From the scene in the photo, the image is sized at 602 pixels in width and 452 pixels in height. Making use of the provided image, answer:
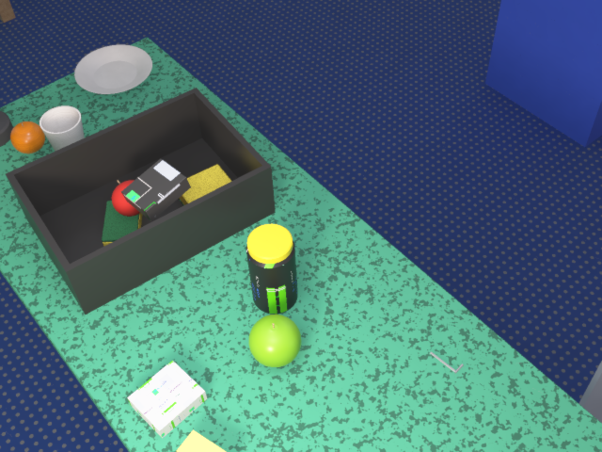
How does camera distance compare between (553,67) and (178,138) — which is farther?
(553,67)

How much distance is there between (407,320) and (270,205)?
32.8 centimetres

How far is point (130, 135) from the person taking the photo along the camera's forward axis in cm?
141.7

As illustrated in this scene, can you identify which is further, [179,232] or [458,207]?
[458,207]

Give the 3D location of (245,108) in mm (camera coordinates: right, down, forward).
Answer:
(-200, -419, 2738)

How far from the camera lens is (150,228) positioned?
1.232m

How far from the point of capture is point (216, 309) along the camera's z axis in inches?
50.08

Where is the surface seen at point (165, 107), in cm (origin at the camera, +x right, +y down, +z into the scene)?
(-25.3, -22.0, 142.4)

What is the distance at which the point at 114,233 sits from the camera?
1.346 metres

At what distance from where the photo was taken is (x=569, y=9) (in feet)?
7.598

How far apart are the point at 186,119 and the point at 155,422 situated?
23.96 inches

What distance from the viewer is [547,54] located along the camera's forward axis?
2.473m

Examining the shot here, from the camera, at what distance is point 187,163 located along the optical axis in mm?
1488

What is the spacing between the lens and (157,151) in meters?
1.484

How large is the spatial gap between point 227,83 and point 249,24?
36.9 cm

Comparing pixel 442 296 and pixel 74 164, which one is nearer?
pixel 442 296

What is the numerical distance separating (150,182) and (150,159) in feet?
0.658
